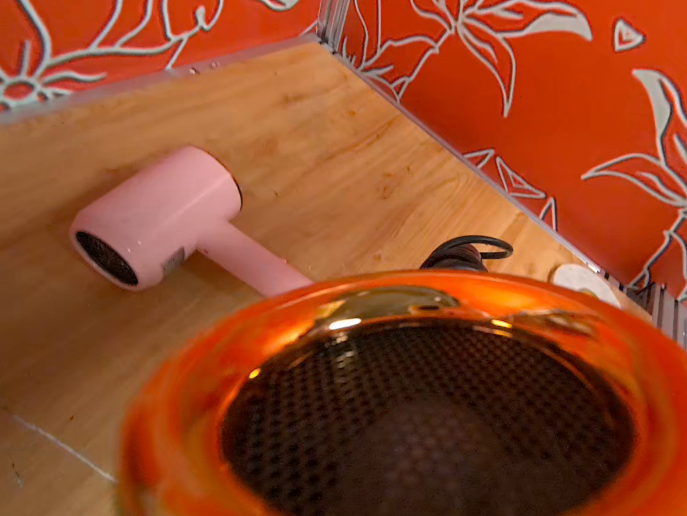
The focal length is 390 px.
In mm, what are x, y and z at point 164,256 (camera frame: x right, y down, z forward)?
(-139, -2, 359)

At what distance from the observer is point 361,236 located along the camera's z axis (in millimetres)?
482

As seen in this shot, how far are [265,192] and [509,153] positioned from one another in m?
0.425

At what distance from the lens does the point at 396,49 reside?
27.30 inches

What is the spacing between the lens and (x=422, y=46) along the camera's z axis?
0.659 meters

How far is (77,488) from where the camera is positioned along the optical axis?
1.001 feet

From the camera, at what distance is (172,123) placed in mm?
507

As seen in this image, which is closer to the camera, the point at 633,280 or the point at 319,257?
the point at 319,257

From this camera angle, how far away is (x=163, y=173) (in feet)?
1.230

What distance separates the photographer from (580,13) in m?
0.482

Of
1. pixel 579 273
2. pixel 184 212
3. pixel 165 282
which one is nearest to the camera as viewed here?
pixel 184 212

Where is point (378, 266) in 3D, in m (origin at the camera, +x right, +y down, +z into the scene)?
(0.045, 0.009, 0.464)

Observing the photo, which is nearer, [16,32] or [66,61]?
[16,32]

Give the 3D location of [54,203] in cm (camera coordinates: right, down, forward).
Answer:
(-25.1, -4.7, 41.8)

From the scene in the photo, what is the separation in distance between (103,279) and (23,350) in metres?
0.068

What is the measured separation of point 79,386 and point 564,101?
64.9 cm

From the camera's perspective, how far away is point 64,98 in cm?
48.6

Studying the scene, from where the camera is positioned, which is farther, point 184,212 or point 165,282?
point 165,282

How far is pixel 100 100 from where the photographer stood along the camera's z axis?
0.497 m

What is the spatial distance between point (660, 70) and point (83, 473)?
0.712 meters

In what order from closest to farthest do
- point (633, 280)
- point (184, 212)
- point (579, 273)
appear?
point (184, 212) < point (579, 273) < point (633, 280)

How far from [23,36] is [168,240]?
0.260 meters

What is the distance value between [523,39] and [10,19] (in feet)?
1.930
